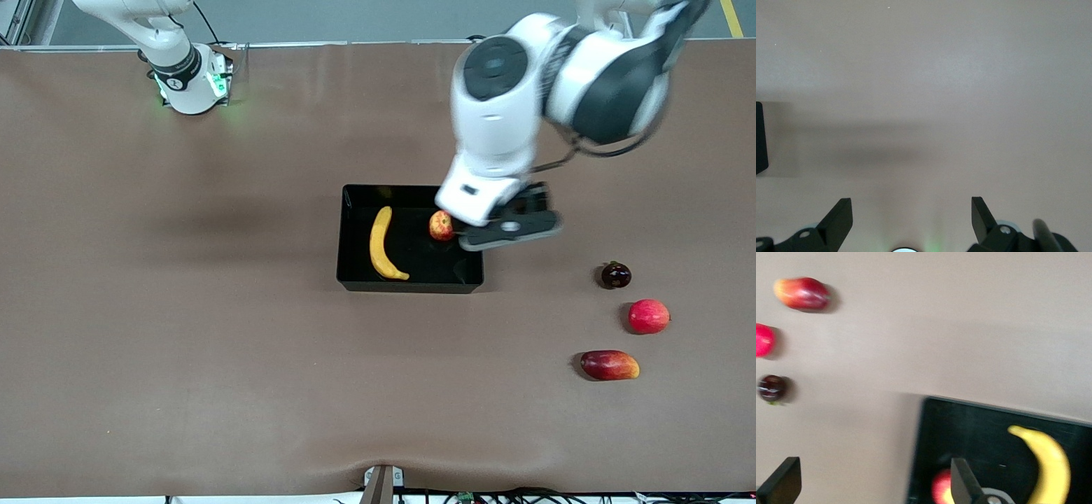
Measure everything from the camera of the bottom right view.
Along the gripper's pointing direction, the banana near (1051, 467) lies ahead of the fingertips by 25.3 centimetres.
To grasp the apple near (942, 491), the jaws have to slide right.
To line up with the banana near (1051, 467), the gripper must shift right.
